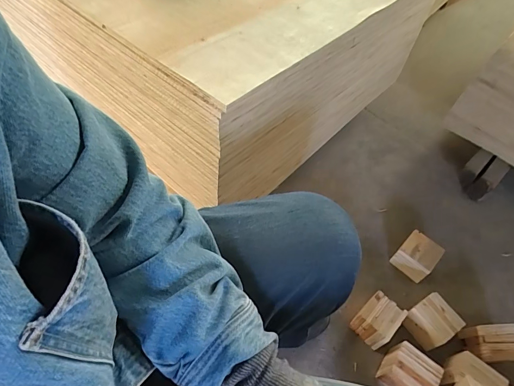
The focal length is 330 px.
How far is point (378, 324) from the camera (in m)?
0.786
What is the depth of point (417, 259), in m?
0.908
